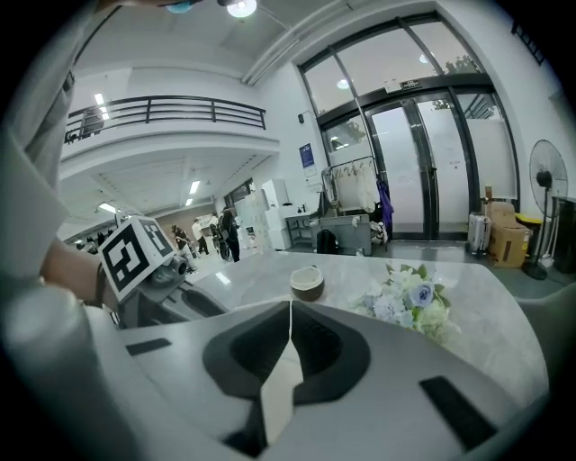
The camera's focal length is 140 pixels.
pixel (237, 183) depth (from camera) (cm) ... 413.8
pixel (287, 161)–pixel (237, 183) distance (cm) ... 211.5
pixel (247, 190)/pixel (287, 161) closer to camera ... pixel (287, 161)
depth gap pixel (275, 288) vs pixel (229, 317) (cm) ... 39.3
point-to-point distance pixel (275, 288)–pixel (229, 317) (cm) ... 42.0
pixel (384, 289) distance to camera (cm) ... 24.8
